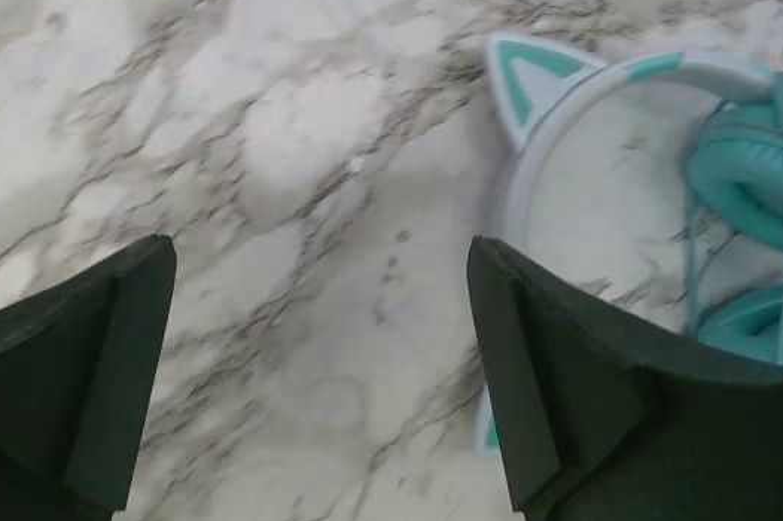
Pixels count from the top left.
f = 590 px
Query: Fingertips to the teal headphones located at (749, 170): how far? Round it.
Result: Approximately 0.19 metres.
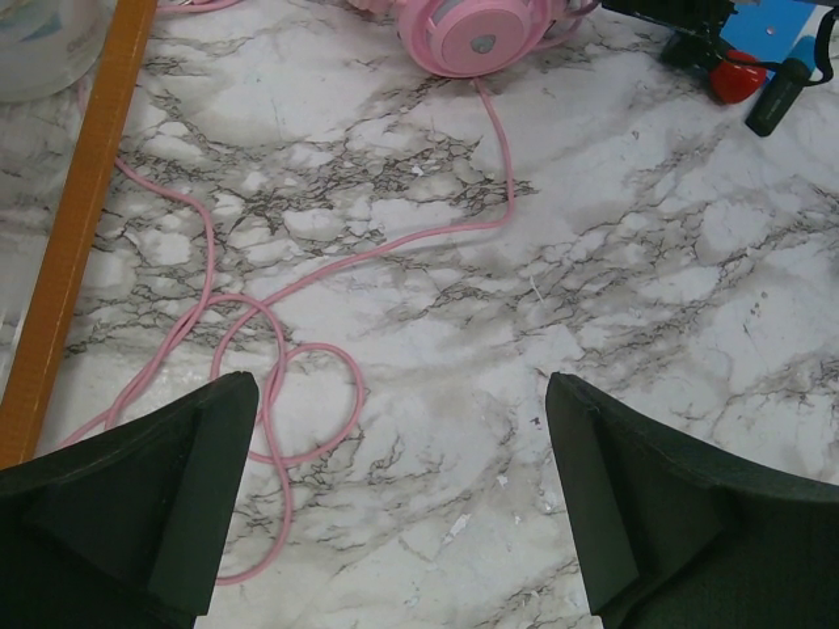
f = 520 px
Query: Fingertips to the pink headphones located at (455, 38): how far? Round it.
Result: Approximately 0.26 metres.
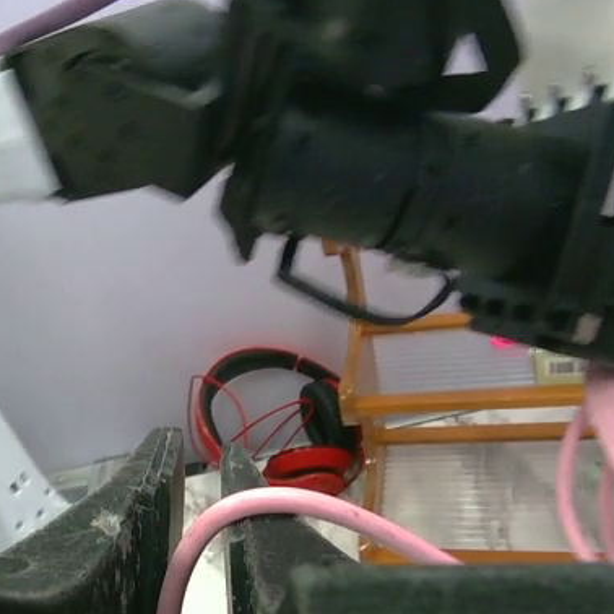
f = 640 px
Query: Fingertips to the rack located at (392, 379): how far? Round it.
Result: Approximately 0.45 metres.
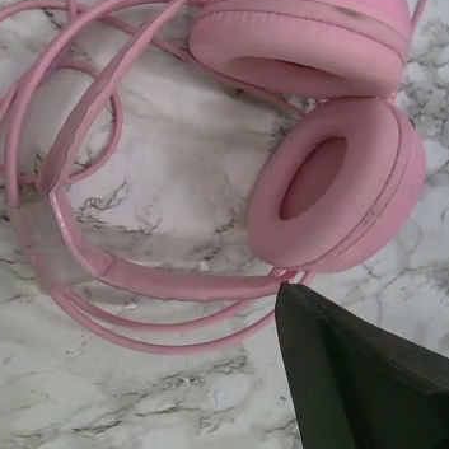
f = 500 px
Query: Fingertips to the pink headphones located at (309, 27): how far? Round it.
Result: Approximately 0.14 metres.
